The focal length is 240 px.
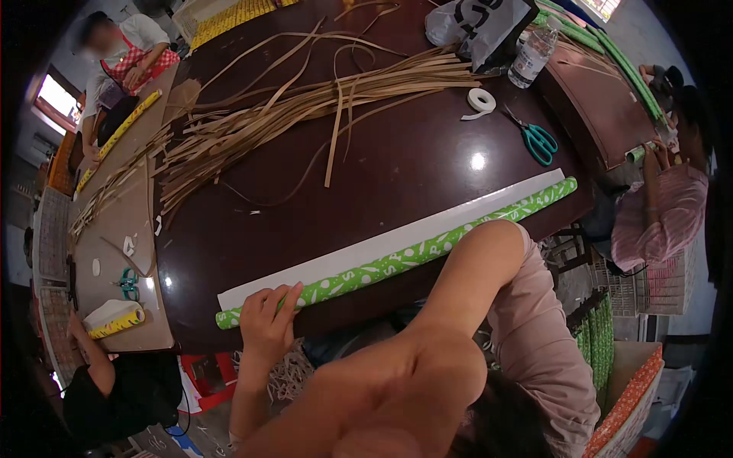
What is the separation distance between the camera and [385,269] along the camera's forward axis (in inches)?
12.07

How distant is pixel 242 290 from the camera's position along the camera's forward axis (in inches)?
12.74

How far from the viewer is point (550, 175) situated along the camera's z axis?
352 mm

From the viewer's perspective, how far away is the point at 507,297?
0.660ft

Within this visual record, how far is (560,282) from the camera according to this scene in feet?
3.307

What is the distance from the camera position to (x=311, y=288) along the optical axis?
1.005 ft

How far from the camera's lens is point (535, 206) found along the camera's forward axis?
317mm

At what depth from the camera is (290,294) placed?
29.5cm
